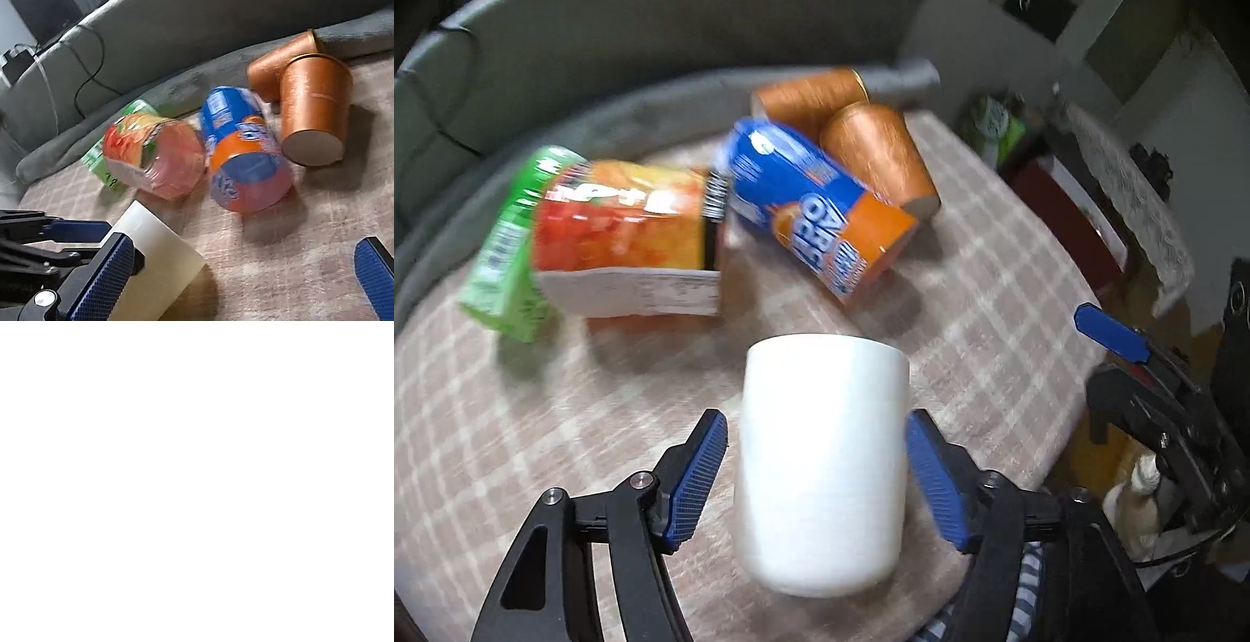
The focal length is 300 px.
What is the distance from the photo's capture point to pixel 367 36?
0.919ft

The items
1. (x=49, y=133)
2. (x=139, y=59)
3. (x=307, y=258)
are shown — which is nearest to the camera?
(x=307, y=258)

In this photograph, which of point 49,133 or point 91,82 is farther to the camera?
point 49,133

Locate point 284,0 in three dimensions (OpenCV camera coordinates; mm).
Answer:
(109, -212, 339)

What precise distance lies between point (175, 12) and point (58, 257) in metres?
0.35

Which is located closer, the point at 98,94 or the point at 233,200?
the point at 233,200

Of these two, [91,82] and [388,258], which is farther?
[91,82]

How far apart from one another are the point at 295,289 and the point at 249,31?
1.094ft

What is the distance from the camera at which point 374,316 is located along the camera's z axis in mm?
134

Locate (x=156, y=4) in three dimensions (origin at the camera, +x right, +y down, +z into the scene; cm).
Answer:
(-6.2, -21.6, 37.1)

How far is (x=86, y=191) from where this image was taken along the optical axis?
0.43 m

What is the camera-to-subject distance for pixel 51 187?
0.53 metres

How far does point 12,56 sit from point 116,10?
11.73 inches

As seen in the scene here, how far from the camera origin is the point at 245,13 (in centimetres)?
36.1

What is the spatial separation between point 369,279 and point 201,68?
35.4cm

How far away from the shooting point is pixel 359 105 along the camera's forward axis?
261mm

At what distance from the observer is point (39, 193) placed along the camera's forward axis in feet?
1.79

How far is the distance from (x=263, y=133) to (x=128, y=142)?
0.13 m

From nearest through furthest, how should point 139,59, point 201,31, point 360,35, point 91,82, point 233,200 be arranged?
point 233,200 → point 360,35 → point 201,31 → point 139,59 → point 91,82

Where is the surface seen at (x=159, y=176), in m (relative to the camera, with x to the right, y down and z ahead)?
(-0.036, 0.015, 0.277)

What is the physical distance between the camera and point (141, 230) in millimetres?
200

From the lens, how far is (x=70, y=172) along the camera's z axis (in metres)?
0.52

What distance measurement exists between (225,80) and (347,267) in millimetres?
285
